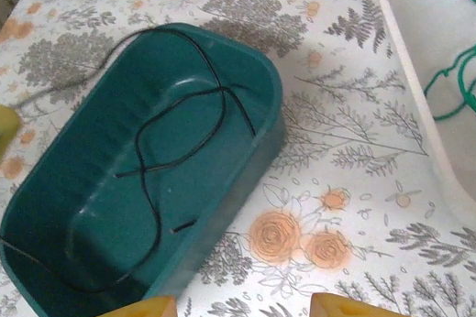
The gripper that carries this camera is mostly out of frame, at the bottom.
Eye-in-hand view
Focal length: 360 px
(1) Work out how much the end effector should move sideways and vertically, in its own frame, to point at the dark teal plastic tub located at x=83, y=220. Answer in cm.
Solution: left by 14.9 cm / down by 11.1 cm
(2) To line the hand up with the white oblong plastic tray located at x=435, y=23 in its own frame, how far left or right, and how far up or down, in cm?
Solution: right by 16.0 cm / up by 6.3 cm
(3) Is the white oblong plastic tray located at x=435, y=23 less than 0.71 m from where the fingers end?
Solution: yes
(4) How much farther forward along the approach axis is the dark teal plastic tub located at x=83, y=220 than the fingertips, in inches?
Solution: about 8.8 in
